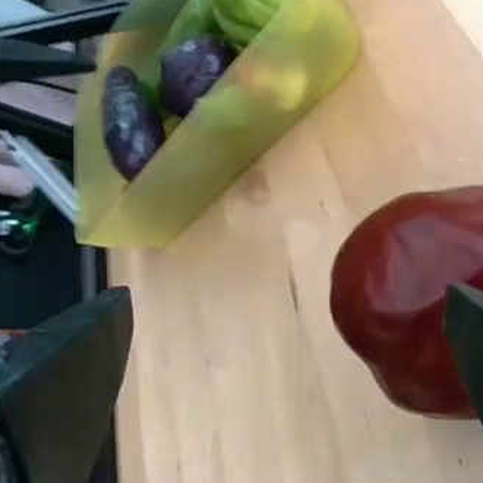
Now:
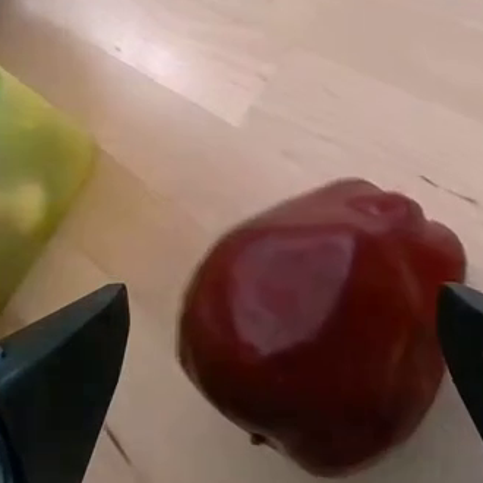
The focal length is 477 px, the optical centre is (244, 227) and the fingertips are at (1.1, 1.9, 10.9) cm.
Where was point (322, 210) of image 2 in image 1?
out of view
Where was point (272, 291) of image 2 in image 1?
[402, 266]
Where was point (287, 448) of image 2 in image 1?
[374, 375]
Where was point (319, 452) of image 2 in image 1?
[394, 389]
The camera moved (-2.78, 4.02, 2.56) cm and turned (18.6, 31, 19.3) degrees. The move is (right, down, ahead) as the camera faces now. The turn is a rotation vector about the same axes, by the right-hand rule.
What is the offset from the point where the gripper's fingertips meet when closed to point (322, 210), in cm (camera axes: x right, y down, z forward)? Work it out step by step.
Match in image 1: out of view, so can't triangulate
Depth ≈ 13.1 cm
Right of the camera = (x − centre x) × depth / focal length = (322 − 244) × 13.1 / 477 = 2.1 cm
Down from the camera = (y − centre y) × depth / focal length = (210 − 227) × 13.1 / 477 = -0.5 cm
From the fingertips = (right, down, depth) − fingertips = (2.1, -0.5, 13.1) − (1.1, 1.9, 10.9) = (1.0, -2.4, 2.2) cm
Between the fingers? no
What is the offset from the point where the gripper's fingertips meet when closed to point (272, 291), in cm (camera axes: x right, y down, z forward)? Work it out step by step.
Match in image 1: (402, 266)
Lens distortion: small
With the camera's turn undone = (402, 266) rotated by (-18.6, -31, -19.3) degrees = (173, 415)
Shift in y = 415 − 291 = 124 px
Pixels from centre = 415 − 227 = 188 px
Depth = (focal length × move down − pixels from centre × move ahead) / shift = (477 × 4.02 − 188 × 2.56) / 124 = (1917.54 − 481.28) / 124 = 1436.26 / 124 = 11.6 cm
Right of the camera = (x − centre x) × depth / focal length = (272 − 244) × 11.6 / 477 = 0.7 cm
Down from the camera = (y − centre y) × depth / focal length = (291 − 227) × 11.6 / 477 = 1.6 cm
From the fingertips = (right, down, depth) − fingertips = (0.7, 1.6, 11.6) − (1.1, 1.9, 10.9) = (-0.4, -0.3, 0.7) cm
Between the fingers? maybe
